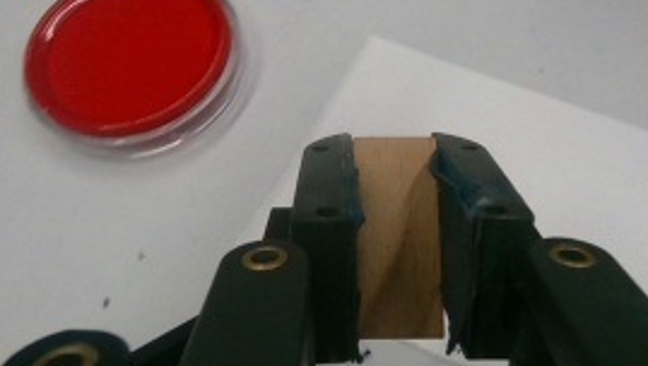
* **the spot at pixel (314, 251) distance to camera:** 8.2 centimetres
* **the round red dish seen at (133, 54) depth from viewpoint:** 20.1 centimetres
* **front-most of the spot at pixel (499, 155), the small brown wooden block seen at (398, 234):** The small brown wooden block seen at (398, 234)
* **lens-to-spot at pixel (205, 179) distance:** 18.9 centimetres
